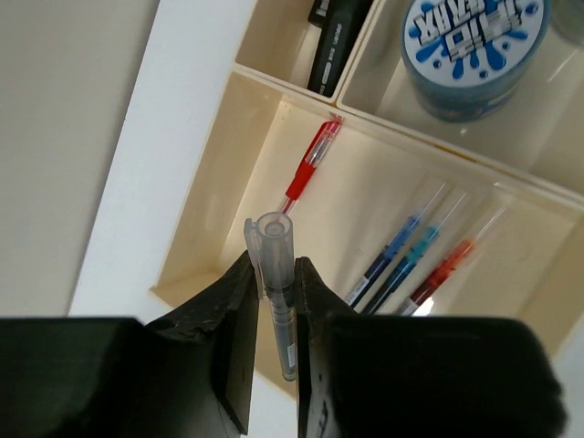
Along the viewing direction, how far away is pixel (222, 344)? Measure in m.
About 0.08 m
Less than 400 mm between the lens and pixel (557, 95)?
Yes
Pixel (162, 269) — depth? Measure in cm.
About 25 cm
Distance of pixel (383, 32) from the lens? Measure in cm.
About 20 cm
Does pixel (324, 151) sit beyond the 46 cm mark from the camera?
No
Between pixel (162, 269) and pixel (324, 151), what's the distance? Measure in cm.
About 15 cm
